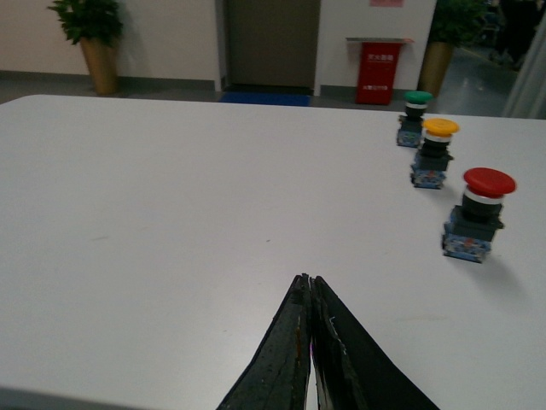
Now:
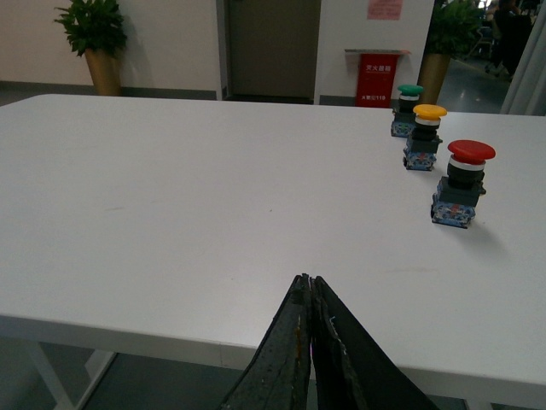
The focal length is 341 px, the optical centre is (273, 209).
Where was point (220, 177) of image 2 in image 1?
[214, 196]
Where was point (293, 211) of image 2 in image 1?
[292, 240]
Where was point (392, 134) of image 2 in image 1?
[398, 143]
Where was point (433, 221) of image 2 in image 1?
[444, 254]
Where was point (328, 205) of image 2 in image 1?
[330, 232]
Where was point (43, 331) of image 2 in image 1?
[13, 396]
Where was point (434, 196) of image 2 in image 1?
[446, 225]
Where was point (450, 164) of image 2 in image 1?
[465, 195]
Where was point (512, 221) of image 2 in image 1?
[529, 253]
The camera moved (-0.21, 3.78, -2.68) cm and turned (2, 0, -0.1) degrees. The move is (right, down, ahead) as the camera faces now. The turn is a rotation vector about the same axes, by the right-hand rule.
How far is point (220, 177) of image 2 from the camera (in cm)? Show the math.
Same point in image 1: (214, 196)
Lens distortion: small
Without the rotation = (214, 196) rotated by (-2, 0, 0.1) degrees = (214, 208)
Disparity in y = 208 - 177 = 31 px
Pixels from centre = 208 - 209 = -1 px
Depth = (focal length · move down - pixels from centre · move ahead) / disparity = (341 · 3.78 - (-1) · (-2.68)) / 31 = (1288.98 - 2.68) / 31 = 1286.3 / 31 = 41.5 cm
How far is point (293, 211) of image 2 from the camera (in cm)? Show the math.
Same point in image 1: (292, 240)
Lens distortion: small
Without the rotation = (292, 240) rotated by (-2, 0, 0.1) degrees = (292, 252)
Disparity in y = 252 - 211 = 41 px
Pixels from centre = 252 - 209 = 43 px
Depth = (focal length · move down - pixels from centre · move ahead) / disparity = (341 · 3.78 - 43 · (-2.68)) / 41 = (1288.98 - (-115.24)) / 41 = 1404.22 / 41 = 34.2 cm
